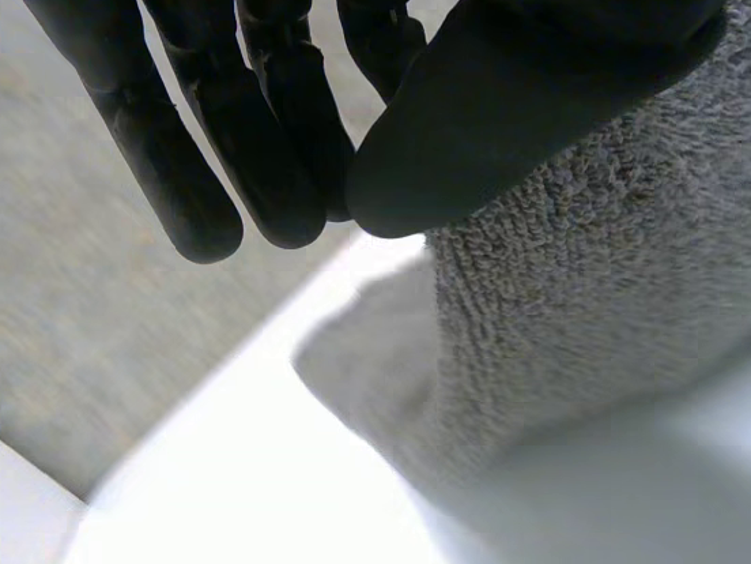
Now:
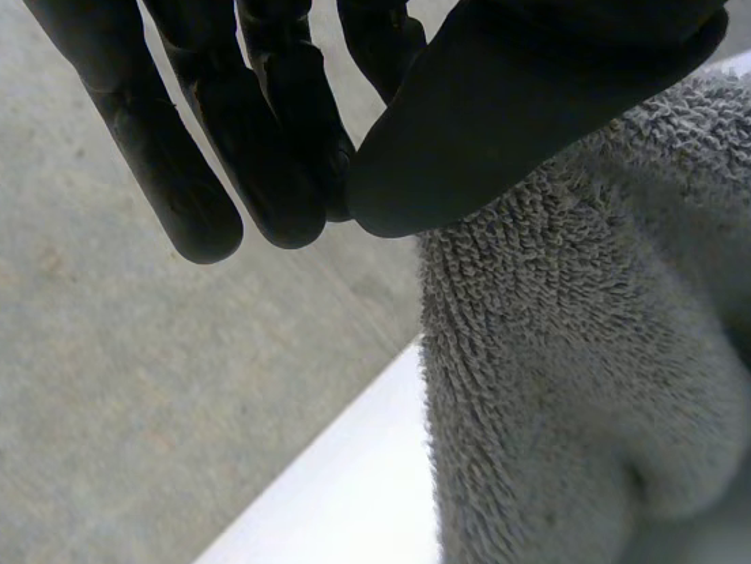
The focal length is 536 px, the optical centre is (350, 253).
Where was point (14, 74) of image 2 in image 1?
out of view
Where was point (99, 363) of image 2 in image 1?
[73, 193]
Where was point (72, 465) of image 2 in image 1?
[53, 299]
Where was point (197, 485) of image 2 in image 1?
[185, 324]
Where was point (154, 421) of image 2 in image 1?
[135, 257]
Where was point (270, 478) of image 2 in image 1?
[260, 320]
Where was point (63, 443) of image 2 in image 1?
[41, 276]
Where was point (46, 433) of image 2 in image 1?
[23, 266]
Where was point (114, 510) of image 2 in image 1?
[100, 346]
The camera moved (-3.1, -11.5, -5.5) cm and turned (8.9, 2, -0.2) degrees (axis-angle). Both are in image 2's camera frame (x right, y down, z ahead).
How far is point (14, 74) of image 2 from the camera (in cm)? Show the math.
In image 1: out of view, so can't triangulate
Depth ≈ 65.4 cm
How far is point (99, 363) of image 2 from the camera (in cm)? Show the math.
In image 1: (73, 193)
Lens distortion: small
With the camera's turn undone = (73, 193) rotated by (-8.9, -2, 0.2) degrees = (51, 275)
Disparity in y = 275 - 363 = -88 px
Pixels from centre = 275 - 253 = 22 px
Depth = (focal length * move down - pixels from centre * move ahead) / disparity = (536 * (-11.5) - 22 * (-5.5)) / (-88) = (-6164 - (-121)) / (-88) = -6043 / (-88) = 68.7 cm
